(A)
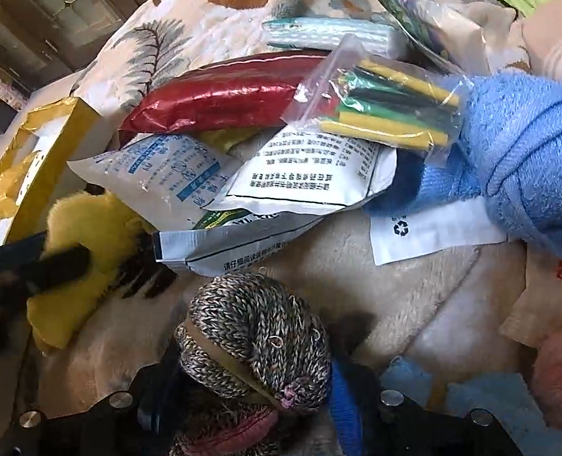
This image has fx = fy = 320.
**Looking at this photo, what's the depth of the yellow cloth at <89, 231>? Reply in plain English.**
The z-distance from the camera to the yellow cloth at <89, 231> is 15.0 cm.

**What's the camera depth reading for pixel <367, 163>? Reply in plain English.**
Along the camera's viewing axis, pixel <367, 163> is 11.1 cm out.

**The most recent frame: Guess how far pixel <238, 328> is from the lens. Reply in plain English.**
The z-distance from the camera to pixel <238, 328> is 9.5 cm.

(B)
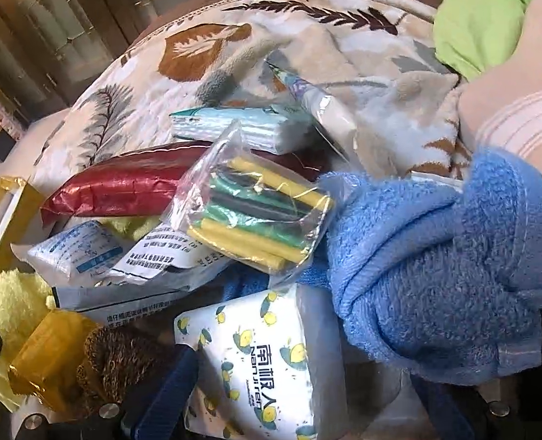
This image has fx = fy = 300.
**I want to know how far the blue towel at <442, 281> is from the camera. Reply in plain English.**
Looking through the camera, the blue towel at <442, 281> is about 6.3 cm away.

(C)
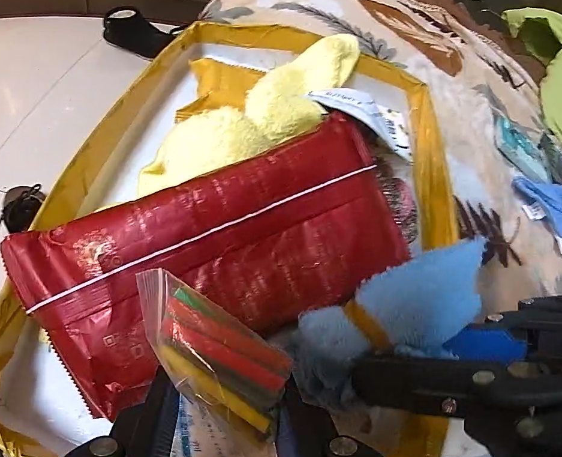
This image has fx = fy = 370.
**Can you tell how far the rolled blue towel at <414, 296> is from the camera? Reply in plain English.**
Relative to the camera, the rolled blue towel at <414, 296> sits at a depth of 12.3 cm.

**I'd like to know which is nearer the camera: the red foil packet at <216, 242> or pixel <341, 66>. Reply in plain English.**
Weighing the red foil packet at <216, 242> against pixel <341, 66> for camera distance, the nearer is the red foil packet at <216, 242>.

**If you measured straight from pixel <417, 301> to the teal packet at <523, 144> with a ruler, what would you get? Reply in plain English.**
The vector from pixel <417, 301> to the teal packet at <523, 144> has a length of 31.8 cm.

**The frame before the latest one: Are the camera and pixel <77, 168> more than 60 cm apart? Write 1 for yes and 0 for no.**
0

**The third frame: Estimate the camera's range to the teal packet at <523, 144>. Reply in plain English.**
Along the camera's viewing axis, the teal packet at <523, 144> is 32.7 cm out.

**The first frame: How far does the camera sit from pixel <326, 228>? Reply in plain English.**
The distance between the lens and pixel <326, 228> is 14.0 cm.

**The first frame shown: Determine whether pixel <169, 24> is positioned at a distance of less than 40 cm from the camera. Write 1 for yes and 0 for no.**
1

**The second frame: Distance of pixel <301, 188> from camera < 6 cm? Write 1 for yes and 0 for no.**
0

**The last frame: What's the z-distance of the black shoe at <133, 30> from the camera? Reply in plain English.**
Seen from the camera, the black shoe at <133, 30> lies at a depth of 87.6 cm.

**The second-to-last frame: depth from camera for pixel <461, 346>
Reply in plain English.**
Relative to the camera, pixel <461, 346> sits at a depth of 6.0 cm.

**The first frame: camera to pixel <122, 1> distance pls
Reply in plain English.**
Along the camera's viewing axis, pixel <122, 1> is 99.5 cm out.

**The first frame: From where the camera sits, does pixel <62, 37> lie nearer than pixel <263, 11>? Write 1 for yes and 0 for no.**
0

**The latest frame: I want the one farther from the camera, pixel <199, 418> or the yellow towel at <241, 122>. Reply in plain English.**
Ranking pixel <199, 418> and the yellow towel at <241, 122> by depth, the farther comes out as the yellow towel at <241, 122>.

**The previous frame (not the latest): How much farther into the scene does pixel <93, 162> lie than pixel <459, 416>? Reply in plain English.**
Relative to pixel <459, 416>, pixel <93, 162> is further back by 18.2 cm.

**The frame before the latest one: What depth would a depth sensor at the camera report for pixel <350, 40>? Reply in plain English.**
Pixel <350, 40> lies at roughly 23.6 cm from the camera.

